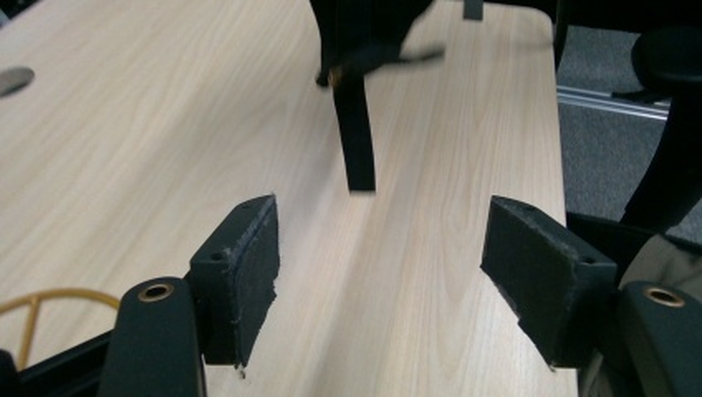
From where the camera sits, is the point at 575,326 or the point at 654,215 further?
the point at 654,215

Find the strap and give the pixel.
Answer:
[356,136]

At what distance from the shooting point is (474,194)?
265 mm

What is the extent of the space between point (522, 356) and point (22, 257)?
330 mm

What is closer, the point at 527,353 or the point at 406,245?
the point at 527,353

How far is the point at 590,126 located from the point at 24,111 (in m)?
1.431

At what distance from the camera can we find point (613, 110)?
1.255 meters

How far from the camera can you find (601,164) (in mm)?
1120

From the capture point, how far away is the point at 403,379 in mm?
198

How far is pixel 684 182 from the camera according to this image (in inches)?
16.63

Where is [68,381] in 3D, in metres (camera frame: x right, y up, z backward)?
(-0.048, -0.031, -0.061)

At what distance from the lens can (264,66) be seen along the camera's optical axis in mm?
358

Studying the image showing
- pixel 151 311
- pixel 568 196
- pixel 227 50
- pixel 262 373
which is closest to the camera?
pixel 151 311

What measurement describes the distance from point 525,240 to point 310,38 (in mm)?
360

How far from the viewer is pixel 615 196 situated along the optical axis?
1.052 m

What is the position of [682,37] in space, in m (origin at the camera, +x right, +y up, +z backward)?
(0.324, 0.158, -0.349)

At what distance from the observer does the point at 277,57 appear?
1.205 feet

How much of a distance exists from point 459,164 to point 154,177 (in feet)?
0.784
